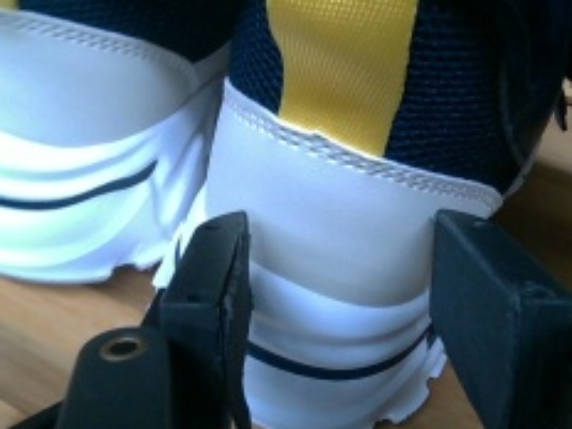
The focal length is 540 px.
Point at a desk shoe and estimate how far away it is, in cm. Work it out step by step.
Location: (449, 33)
Edge pixels: (220, 117), (496, 207)
Size in the image = √((496 − 220)² + (207 − 117)²) = 290 px
Real size ≈ 5.5 cm
Depth = focal length × real size / size in the image = 540 × 5.5 / 290 = 10.2 cm
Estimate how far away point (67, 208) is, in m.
0.135
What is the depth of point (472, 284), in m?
0.083
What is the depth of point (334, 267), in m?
0.106
